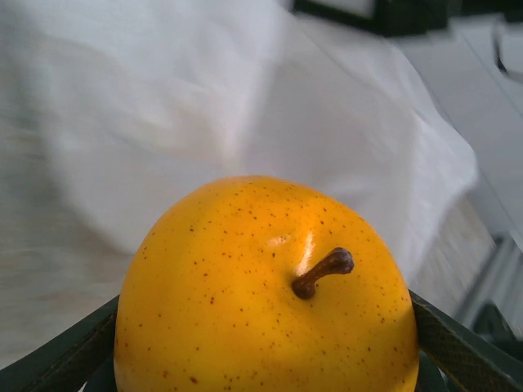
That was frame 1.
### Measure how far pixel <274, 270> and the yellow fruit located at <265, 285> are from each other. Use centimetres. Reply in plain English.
Straight-line distance, pixel <274, 270> to the yellow fruit located at <265, 285>: 0.5 cm.

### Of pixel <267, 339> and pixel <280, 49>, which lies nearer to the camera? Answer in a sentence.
Comparing pixel <267, 339> and pixel <280, 49>, the smaller distance from the camera belongs to pixel <267, 339>.

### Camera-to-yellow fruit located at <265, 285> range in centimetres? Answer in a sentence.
The yellow fruit located at <265, 285> sits 6.8 cm from the camera.

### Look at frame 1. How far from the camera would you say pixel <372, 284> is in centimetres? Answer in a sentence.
Looking through the camera, pixel <372, 284> is about 7.7 cm away.

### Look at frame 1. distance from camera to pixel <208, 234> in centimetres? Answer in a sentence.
Pixel <208, 234> sits 7.1 cm from the camera.

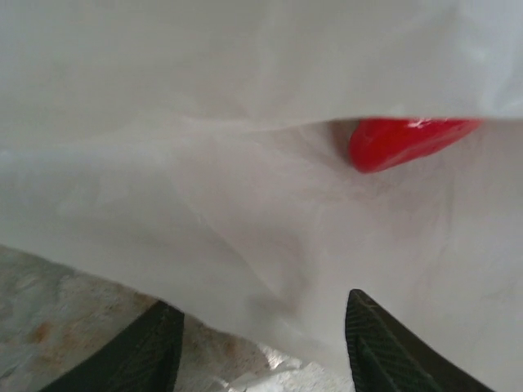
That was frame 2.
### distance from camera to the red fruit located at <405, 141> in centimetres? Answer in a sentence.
The red fruit located at <405, 141> lies at roughly 11.3 cm from the camera.

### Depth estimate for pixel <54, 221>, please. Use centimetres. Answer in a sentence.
From where the picture was taken, pixel <54, 221> is about 8.6 cm away.

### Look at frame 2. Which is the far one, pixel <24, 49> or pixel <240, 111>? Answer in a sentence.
Given pixel <24, 49> and pixel <240, 111>, the farther one from the lens is pixel <240, 111>.

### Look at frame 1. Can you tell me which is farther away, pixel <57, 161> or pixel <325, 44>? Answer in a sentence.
Seen from the camera, of pixel <57, 161> and pixel <325, 44> the further one is pixel <325, 44>.

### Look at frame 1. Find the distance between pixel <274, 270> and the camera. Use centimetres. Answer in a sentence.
In camera coordinates, pixel <274, 270> has a depth of 7.1 cm.

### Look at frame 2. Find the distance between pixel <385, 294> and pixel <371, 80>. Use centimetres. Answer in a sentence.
From pixel <385, 294> to pixel <371, 80> it is 9.8 cm.

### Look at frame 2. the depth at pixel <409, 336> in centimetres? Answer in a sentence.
Seen from the camera, pixel <409, 336> lies at a depth of 6.5 cm.

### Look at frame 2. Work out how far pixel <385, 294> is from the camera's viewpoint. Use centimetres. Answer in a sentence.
The distance from the camera to pixel <385, 294> is 14.1 cm.

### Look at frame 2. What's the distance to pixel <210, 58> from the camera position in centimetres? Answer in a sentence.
The camera sees pixel <210, 58> at a depth of 11.2 cm.

